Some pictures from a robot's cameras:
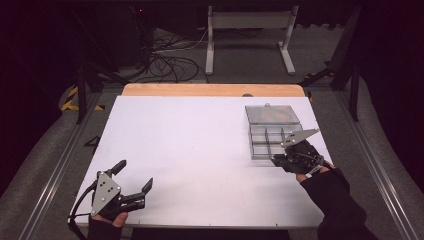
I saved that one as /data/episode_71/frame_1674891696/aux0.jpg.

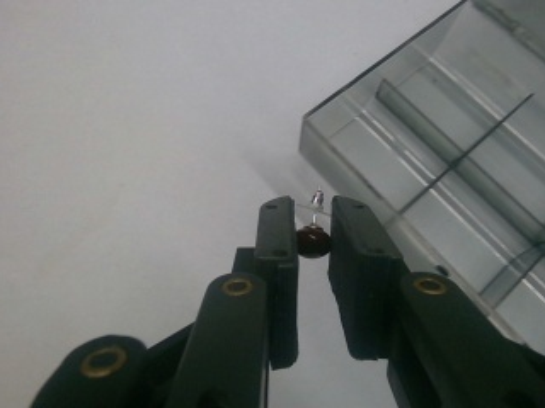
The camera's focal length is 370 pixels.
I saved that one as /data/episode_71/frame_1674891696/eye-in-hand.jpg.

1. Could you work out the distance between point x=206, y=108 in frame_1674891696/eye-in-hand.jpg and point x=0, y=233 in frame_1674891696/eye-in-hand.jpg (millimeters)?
Around 129 millimetres
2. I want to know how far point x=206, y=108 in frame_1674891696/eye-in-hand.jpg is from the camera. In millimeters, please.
Around 220 millimetres
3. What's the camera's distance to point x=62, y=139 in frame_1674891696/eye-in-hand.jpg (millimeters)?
Around 210 millimetres
